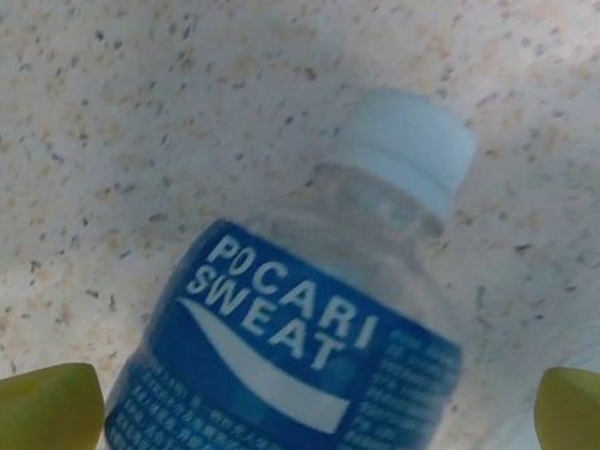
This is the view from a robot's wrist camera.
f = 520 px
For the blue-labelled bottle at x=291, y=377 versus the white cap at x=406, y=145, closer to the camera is the blue-labelled bottle.
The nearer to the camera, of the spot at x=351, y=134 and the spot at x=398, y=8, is the spot at x=351, y=134.
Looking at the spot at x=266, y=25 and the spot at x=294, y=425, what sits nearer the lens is the spot at x=294, y=425.
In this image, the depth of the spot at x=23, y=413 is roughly 7.4 centimetres.
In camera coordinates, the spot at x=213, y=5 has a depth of 15.6 centimetres.
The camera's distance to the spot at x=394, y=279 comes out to 9.8 centimetres.
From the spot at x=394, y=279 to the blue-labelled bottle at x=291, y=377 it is 2.8 centimetres.
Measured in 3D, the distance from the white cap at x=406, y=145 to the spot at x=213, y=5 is 8.7 centimetres.
